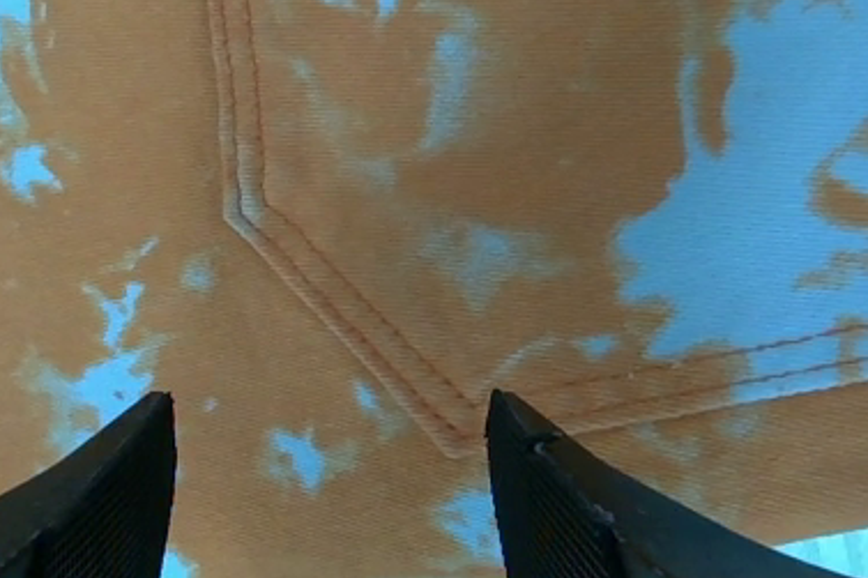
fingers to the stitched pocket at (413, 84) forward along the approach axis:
7 centimetres
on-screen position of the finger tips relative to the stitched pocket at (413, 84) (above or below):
below
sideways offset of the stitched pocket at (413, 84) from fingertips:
2 centimetres right
